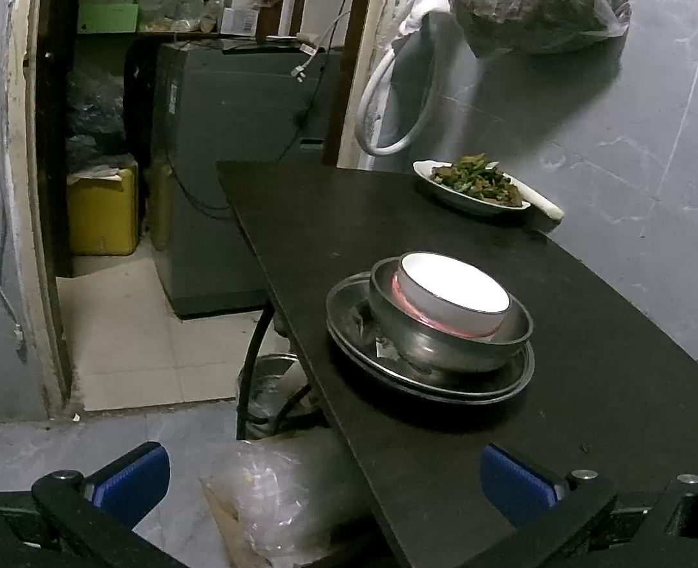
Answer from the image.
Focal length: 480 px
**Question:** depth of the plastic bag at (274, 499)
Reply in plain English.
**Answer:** The plastic bag at (274, 499) lies at roughly 67.4 centimetres from the camera.

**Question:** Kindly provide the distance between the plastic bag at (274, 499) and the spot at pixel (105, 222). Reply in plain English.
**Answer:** The plastic bag at (274, 499) and the spot at pixel (105, 222) are 146.1 centimetres apart.

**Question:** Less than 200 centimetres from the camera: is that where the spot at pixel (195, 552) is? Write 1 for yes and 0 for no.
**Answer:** 1

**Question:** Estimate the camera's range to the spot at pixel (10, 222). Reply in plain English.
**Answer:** The camera is separated from the spot at pixel (10, 222) by 81.8 centimetres.

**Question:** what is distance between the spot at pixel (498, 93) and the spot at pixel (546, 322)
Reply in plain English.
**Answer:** The distance of the spot at pixel (498, 93) from the spot at pixel (546, 322) is about 52.8 centimetres.

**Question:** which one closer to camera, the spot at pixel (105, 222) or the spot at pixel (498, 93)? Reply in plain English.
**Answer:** Between the spot at pixel (105, 222) and the spot at pixel (498, 93), the one closer to the camera is the spot at pixel (498, 93).

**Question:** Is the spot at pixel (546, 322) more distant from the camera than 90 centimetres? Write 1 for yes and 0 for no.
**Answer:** 0

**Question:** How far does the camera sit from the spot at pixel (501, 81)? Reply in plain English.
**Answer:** The distance between the lens and the spot at pixel (501, 81) is 81.7 centimetres.

